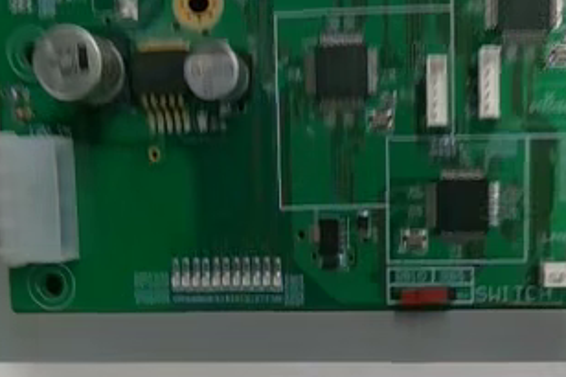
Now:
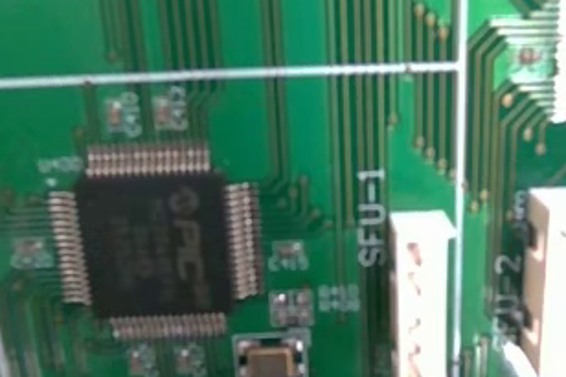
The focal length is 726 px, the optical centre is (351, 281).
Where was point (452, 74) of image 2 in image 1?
[449, 11]
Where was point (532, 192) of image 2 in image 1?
[478, 52]
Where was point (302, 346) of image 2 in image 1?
[392, 113]
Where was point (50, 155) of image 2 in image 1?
[308, 37]
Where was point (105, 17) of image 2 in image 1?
out of view
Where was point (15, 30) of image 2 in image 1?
out of view
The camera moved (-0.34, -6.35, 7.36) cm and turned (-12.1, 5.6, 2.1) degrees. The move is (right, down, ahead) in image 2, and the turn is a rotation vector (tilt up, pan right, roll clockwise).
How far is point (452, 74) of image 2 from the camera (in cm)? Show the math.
Same point in image 1: (449, 11)
Lens distortion: small
Corrected for the turn = (449, 11) rotated by (12.1, -5.6, -2.1) degrees = (370, -181)
Parallax in y = -181 − 74 = -255 px
Pixels from centre = -181 − 281 = -462 px
Depth = (focal length × move down − pixels from centre × move ahead) ÷ parallax = (726 × (-6.35) − (-462) × 7.36) ÷ (-255) = (-4610.1 − (-3400.32)) ÷ (-255) = -1209.78 ÷ (-255) = 4.7 cm
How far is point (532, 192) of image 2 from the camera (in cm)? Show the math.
Same point in image 1: (478, 52)
Lens distortion: small
Corrected for the turn = (478, 52) rotated by (12.1, -5.6, -2.1) degrees = (402, -131)
Parallax in y = -131 − 192 = -323 px
Pixels from centre = -131 − 281 = -412 px
Depth = (focal length × move down − pixels from centre × move ahead) ÷ parallax = (726 × (-6.35) − (-412) × 7.36) ÷ (-323) = (-4610.1 − (-3032.32)) ÷ (-323) = -1577.78 ÷ (-323) = 4.9 cm
